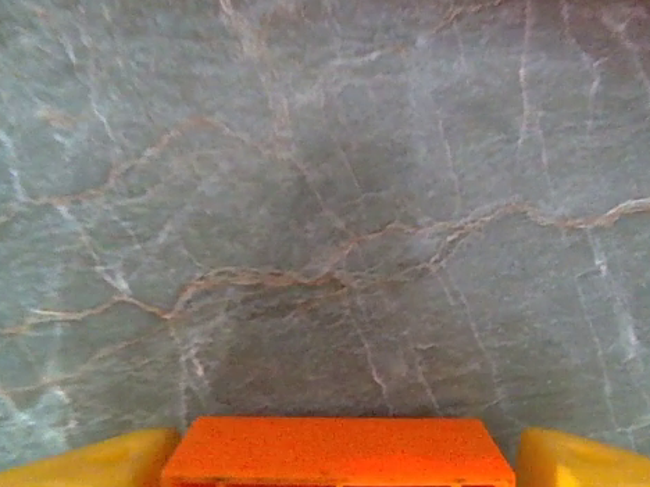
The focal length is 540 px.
In this image, the depth of the surface at [156, 67] is roughly 91 mm.
The z-distance from the camera to the orange brick at [338, 472] is 74 mm.
The distance between the lens and the surface at [340, 192] is 92 mm.
From the lens, the surface at [315, 486] is about 79 mm away.
The distance from the camera to the surface at [640, 125] comes out to 90 mm.
The photo places the surface at [59, 65] at a depth of 92 mm.
The camera is separated from the surface at [93, 128] by 92 mm.
